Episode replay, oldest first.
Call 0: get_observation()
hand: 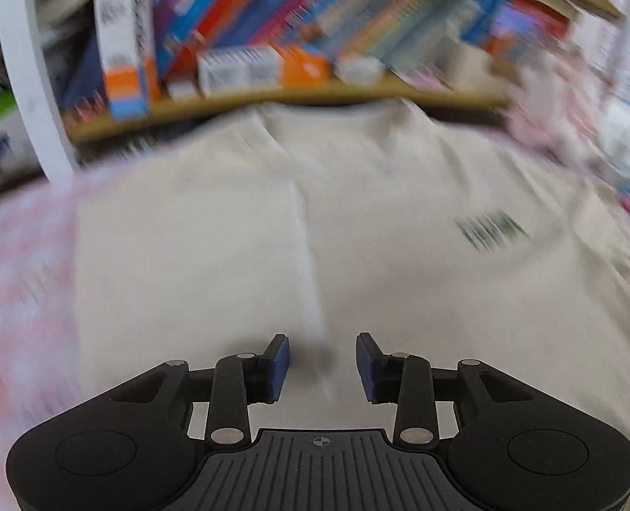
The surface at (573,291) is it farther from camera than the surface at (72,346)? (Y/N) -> Y
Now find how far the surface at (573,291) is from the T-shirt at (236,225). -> 32.0 centimeters
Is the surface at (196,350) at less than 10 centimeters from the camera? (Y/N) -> N
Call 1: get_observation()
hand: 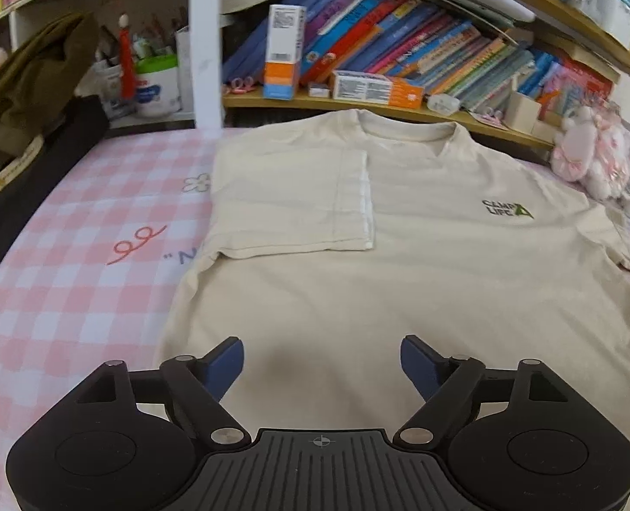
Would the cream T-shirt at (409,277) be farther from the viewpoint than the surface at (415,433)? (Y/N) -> Y
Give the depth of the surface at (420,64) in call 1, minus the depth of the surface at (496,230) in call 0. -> 17.5 centimeters
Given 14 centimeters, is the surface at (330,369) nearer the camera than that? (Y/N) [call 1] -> N
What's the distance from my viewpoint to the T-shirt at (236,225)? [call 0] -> 24.9 centimeters
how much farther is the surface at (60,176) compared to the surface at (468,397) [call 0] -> 20.4 centimeters
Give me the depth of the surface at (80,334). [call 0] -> 17.2 centimeters
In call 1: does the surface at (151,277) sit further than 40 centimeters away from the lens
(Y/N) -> N
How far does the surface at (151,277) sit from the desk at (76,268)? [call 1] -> 8.0 centimeters
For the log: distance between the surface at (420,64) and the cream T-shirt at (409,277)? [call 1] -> 41.7 centimeters
